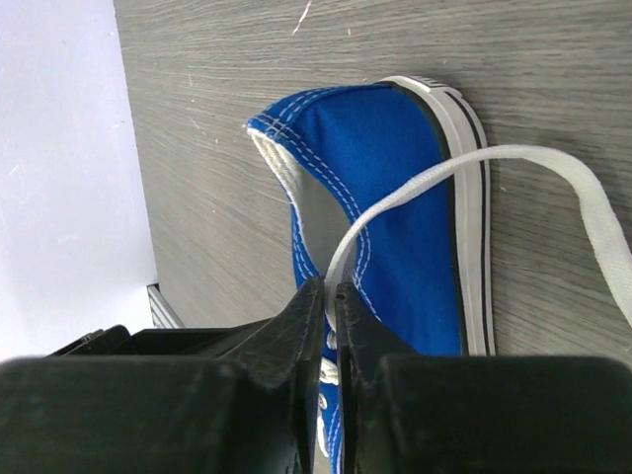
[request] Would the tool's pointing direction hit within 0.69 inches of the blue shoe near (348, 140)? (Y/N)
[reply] N
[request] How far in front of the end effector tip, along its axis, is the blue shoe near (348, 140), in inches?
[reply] The axial distance from the jaws to the blue shoe near (348, 140) is 1.3 inches.
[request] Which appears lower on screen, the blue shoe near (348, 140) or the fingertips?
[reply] In the photo, the fingertips appear lower than the blue shoe near (348, 140).
